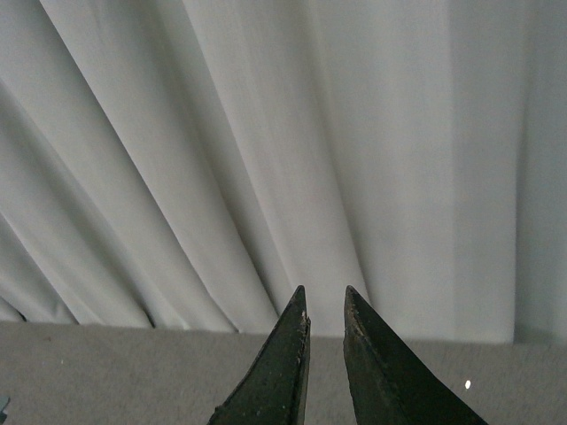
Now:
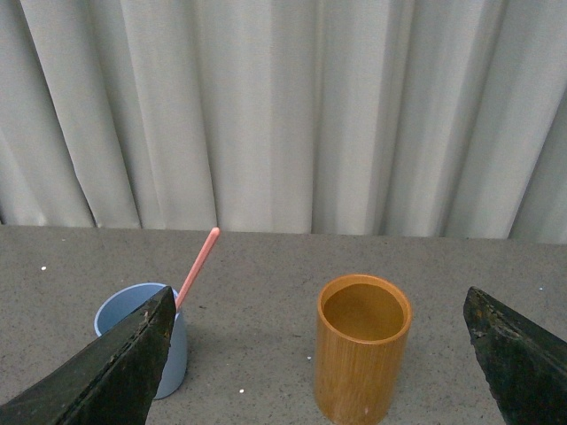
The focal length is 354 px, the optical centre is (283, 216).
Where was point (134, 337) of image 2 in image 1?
on the gripper
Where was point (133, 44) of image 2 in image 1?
[244, 157]
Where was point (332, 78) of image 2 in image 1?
[551, 129]
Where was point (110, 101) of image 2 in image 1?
[228, 208]
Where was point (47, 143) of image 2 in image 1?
[173, 263]
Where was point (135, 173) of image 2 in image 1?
[270, 278]
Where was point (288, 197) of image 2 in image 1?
[480, 303]
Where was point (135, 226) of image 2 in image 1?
hidden
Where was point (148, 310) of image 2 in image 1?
on the gripper
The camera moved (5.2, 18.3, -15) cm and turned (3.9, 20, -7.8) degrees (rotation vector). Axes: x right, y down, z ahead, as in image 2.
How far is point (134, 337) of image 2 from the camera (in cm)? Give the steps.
In image 1: it moves with the camera, so can't triangulate
Depth by eye ~ 7.9 cm
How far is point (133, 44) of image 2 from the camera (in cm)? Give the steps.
In image 1: (244, 157)
Lens distortion: small
With the camera's turn undone = (244, 157) rotated by (-3.9, -20, 7.8) degrees = (118, 163)
Disparity in y = 163 - 44 = 119 px
Pixels from centre = 163 - 216 = -53 px
Depth = (focal length * move down - pixels from centre * move ahead) / disparity = (354 * 18.3 - (-53) * (-15)) / 119 = (6478.2 - 795) / 119 = 5683.2 / 119 = 47.8 cm
